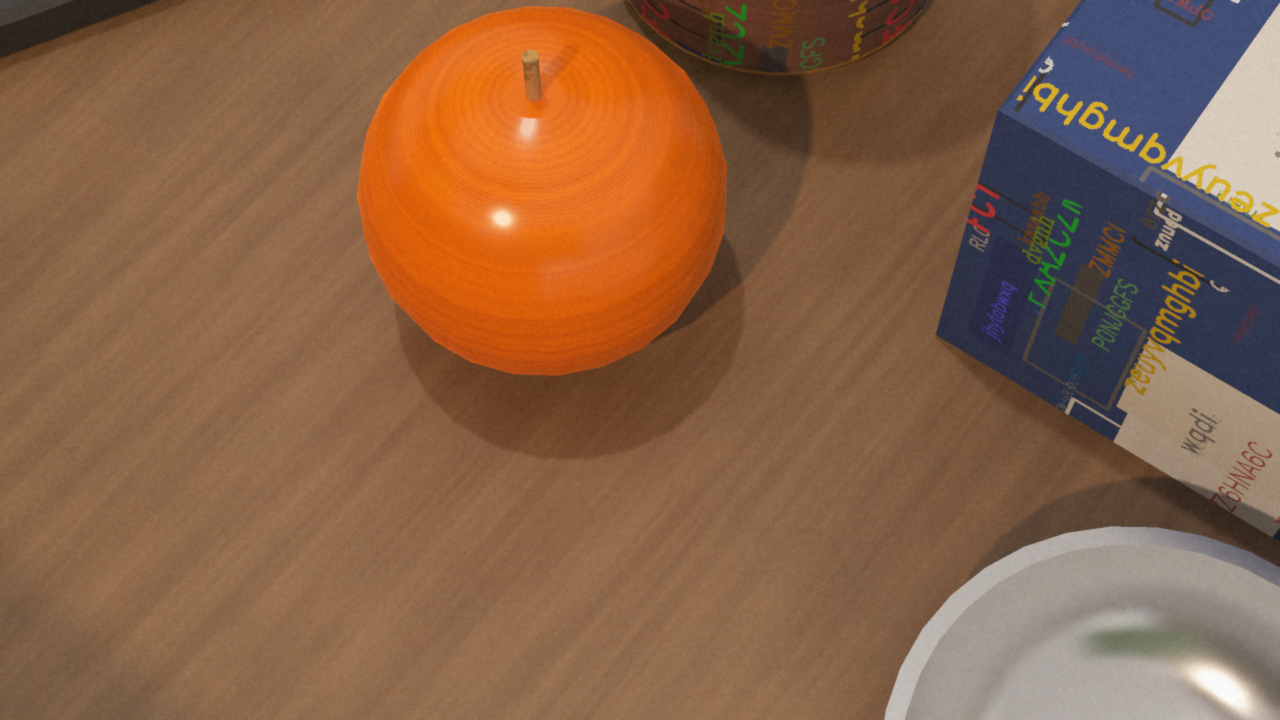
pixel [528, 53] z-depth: 29.1 cm
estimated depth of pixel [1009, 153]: 28.7 cm
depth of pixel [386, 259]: 31.1 cm
